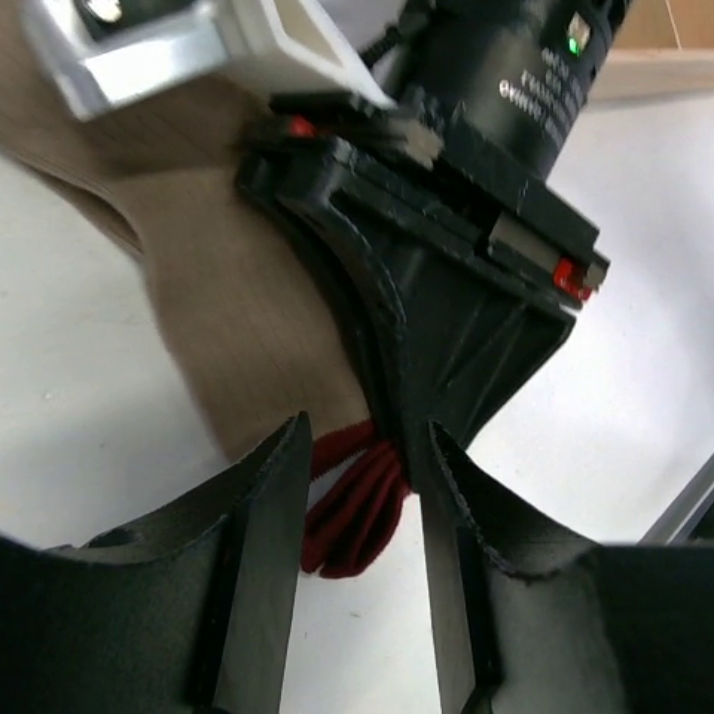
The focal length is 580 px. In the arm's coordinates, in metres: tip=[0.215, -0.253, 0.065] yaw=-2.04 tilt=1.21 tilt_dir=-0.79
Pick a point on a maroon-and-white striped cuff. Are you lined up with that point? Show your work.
Maroon-and-white striped cuff: pixel (351, 512)
Going straight down, the gripper lands at: (260, 440)
Error right in the picture ≈ 0.027 m
Error up in the picture ≈ -0.023 m
Picture right, in the arm's axes = (cos(yaw), sin(yaw)) = (cos(-2.04), sin(-2.04)) = (-0.452, -0.892)
Picture up, in the arm's axes = (-sin(yaw), cos(yaw)) = (0.892, -0.452)
Move = error right * picture right + error up * picture up = 0.027 * (-0.452, -0.892) + (-0.023) * (0.892, -0.452) = (-0.033, -0.014) m
New position = tip + move = (0.215, -0.253) + (-0.033, -0.014) = (0.182, -0.267) m
Distance to move = sqrt((-0.033)^2 + (-0.014)^2) = 0.036 m
Lined up (within 0.02 m)? 0.036 >= 0.02, so no
